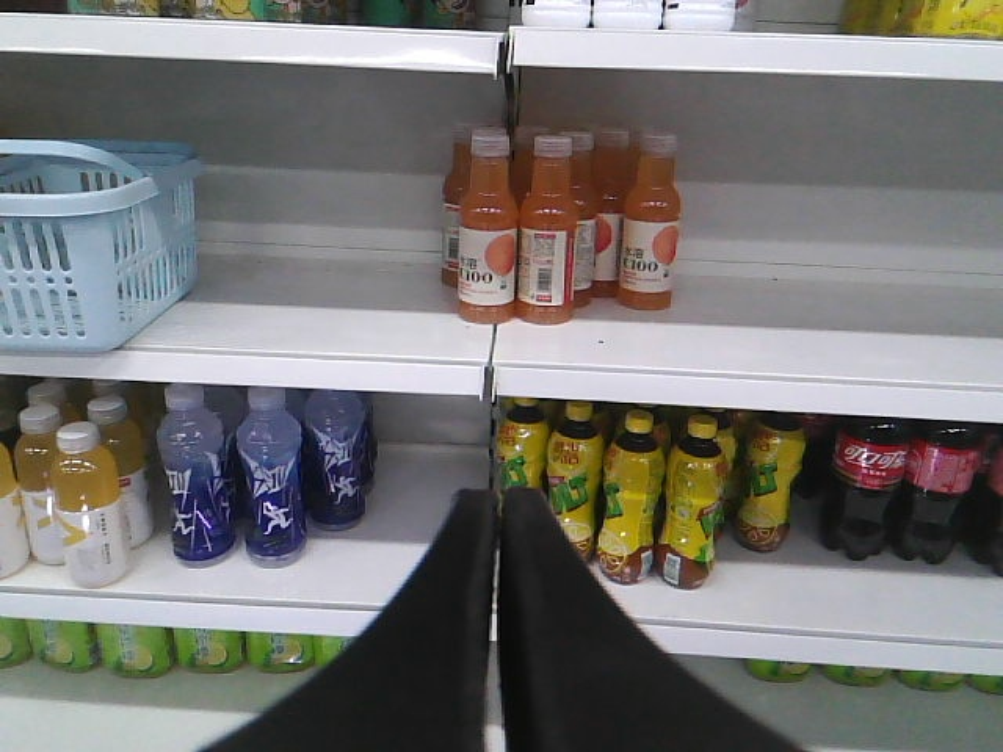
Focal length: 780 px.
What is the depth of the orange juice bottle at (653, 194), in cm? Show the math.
Actual span ≈ 19.9 cm
Endpoints: (643, 309), (660, 131)
Span in the image = sqrt((660 - 643)^2 + (309 - 131)^2) = 179 px
Distance = focal length * actual span / span in the image = 780 * 19.9 / 179 = 86.7 cm
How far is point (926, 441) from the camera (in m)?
0.905
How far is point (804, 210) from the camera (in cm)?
101.7
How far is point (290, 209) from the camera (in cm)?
104.3
